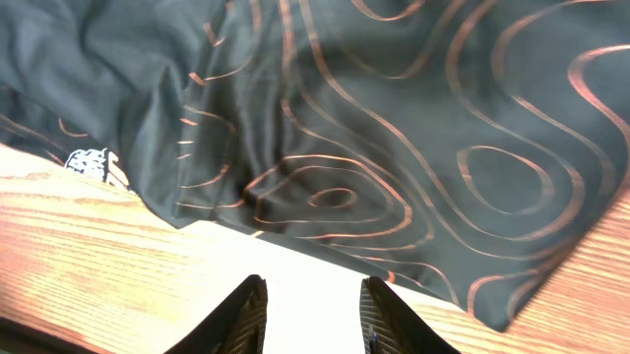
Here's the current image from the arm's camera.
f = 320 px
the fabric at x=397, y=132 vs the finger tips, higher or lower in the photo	higher
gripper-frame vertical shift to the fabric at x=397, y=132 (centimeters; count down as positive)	-2.6
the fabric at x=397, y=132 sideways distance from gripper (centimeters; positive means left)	-4.1
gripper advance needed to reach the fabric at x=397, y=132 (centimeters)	8.0
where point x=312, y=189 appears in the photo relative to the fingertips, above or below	above
